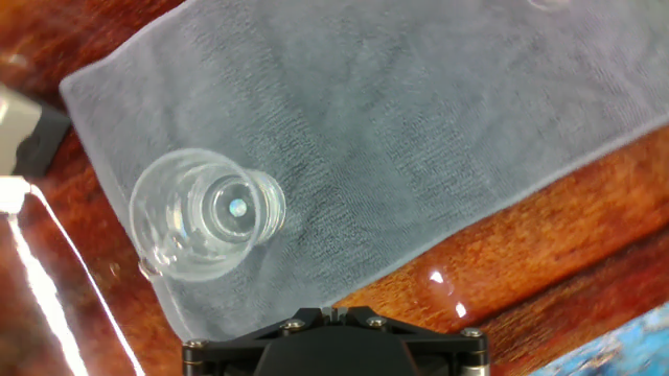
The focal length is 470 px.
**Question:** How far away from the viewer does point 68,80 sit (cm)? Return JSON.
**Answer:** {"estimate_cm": 46.9}

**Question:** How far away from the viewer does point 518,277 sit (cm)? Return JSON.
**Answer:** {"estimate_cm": 43.6}

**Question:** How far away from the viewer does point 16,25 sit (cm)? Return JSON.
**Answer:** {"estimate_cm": 47.6}

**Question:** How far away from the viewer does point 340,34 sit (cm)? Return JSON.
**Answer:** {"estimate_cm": 44.0}

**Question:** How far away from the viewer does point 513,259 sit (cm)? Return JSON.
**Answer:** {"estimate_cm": 43.6}

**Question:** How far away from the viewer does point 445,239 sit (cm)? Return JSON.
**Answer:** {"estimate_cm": 44.1}

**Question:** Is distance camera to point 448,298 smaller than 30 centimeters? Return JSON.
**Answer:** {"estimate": false}

